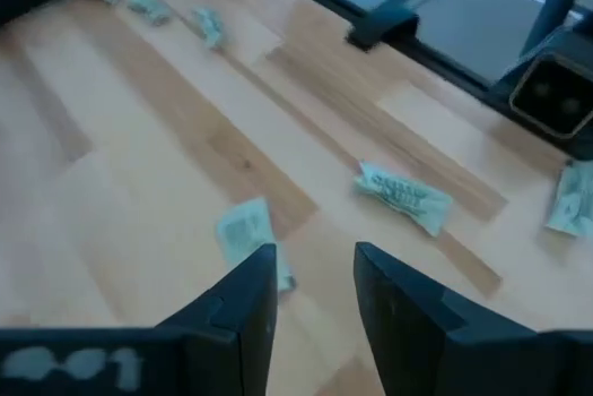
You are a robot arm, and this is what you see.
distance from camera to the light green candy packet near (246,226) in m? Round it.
0.23
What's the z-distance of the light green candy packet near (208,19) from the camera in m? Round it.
0.35
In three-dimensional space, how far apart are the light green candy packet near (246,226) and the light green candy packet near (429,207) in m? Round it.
0.11
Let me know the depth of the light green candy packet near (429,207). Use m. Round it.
0.22
